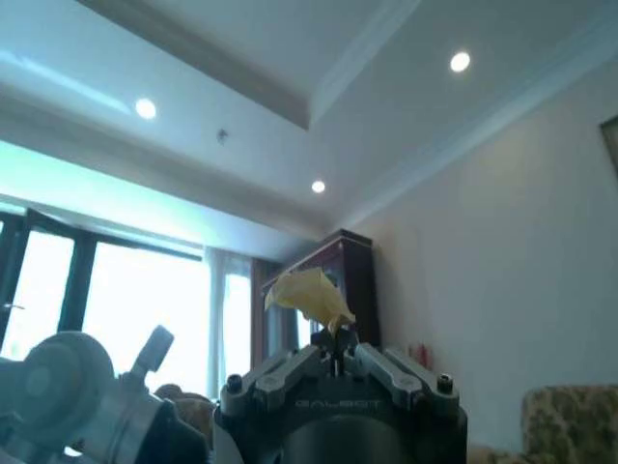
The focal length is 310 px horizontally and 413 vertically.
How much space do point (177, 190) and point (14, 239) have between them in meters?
1.756

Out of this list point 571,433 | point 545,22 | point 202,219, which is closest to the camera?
point 571,433

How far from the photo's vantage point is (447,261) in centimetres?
247.0

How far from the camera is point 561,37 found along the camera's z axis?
6.408ft

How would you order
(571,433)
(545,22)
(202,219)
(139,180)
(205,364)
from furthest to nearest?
(205,364) > (202,219) > (139,180) > (545,22) > (571,433)

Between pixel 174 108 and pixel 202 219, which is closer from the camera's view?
pixel 174 108

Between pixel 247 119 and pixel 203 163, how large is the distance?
27.44 inches

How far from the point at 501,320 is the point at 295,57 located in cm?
192.7

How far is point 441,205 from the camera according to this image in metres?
2.597

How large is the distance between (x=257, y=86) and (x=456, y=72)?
140.1 cm

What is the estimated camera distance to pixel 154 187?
8.864ft

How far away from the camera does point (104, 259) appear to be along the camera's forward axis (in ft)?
11.545

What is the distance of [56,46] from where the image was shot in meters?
1.878

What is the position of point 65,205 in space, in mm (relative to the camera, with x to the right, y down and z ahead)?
(-2306, -216, 2899)

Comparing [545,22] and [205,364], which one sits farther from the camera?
[205,364]

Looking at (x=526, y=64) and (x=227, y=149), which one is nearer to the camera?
(x=526, y=64)

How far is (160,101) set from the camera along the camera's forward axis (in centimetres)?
225.2

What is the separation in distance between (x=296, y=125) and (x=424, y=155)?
3.772ft

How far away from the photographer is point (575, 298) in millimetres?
1795

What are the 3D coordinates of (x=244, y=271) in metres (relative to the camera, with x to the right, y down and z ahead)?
(-0.924, 0.354, 4.291)

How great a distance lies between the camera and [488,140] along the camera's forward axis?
2.361 metres

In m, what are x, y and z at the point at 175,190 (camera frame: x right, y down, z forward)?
(-1.229, -0.306, 2.804)

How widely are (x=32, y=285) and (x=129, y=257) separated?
2.896 ft
